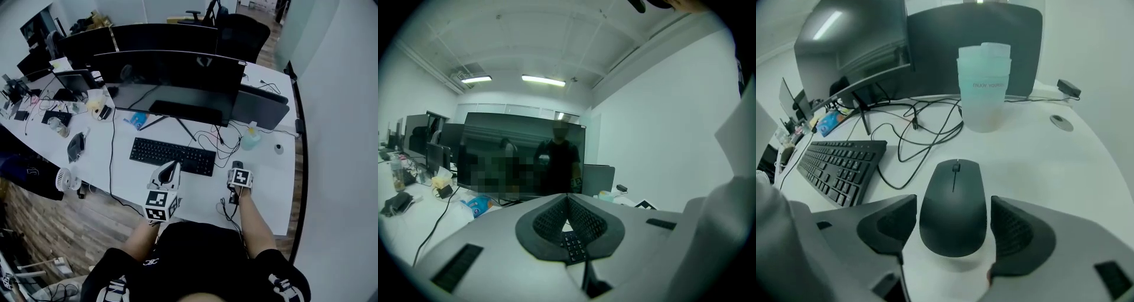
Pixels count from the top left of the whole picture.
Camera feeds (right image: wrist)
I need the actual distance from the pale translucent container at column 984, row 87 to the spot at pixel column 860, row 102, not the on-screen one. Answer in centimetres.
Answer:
48.3
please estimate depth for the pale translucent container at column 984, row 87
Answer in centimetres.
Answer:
13.2
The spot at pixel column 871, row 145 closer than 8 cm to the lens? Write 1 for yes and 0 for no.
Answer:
0
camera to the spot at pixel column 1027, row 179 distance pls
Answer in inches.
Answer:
4.8
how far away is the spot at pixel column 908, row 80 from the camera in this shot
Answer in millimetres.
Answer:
279
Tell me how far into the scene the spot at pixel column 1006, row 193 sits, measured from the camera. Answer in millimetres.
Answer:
120
